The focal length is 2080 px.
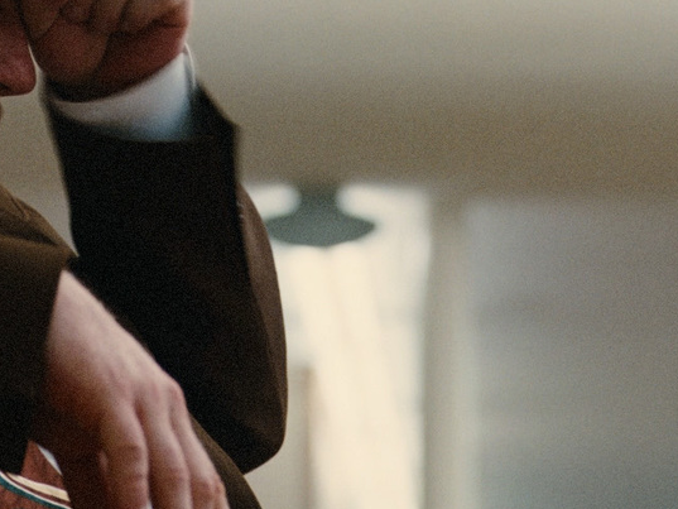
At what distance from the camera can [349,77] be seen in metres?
6.09

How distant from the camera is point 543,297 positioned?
31.7 ft

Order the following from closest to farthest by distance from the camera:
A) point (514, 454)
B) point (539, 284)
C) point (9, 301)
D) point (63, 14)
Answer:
point (9, 301)
point (63, 14)
point (539, 284)
point (514, 454)

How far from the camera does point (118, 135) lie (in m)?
1.15

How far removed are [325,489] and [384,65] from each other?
297 centimetres

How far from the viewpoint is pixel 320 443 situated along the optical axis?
819cm

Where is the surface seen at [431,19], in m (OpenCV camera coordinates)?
(0.26, -0.67, 5.90)

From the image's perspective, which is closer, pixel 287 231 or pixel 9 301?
pixel 9 301

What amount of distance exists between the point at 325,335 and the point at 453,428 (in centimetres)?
161

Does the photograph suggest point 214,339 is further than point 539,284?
No

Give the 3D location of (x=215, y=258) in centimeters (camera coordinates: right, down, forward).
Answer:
(-7, 0, 116)

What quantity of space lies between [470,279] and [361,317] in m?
1.64

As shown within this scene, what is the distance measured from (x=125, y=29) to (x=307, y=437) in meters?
6.12

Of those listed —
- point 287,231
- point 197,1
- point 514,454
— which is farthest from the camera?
point 514,454

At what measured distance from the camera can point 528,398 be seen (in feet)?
40.1

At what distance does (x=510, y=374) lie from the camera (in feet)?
38.5

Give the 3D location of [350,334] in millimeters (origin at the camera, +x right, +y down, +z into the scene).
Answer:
(50, 348, 9164)

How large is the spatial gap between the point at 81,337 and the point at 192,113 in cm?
43

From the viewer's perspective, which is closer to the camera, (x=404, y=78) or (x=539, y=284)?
(x=404, y=78)

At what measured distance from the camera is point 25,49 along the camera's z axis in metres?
1.09

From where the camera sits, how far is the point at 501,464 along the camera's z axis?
46.7 ft

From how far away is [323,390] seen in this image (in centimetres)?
915

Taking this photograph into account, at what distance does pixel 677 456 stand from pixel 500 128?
7.94 m
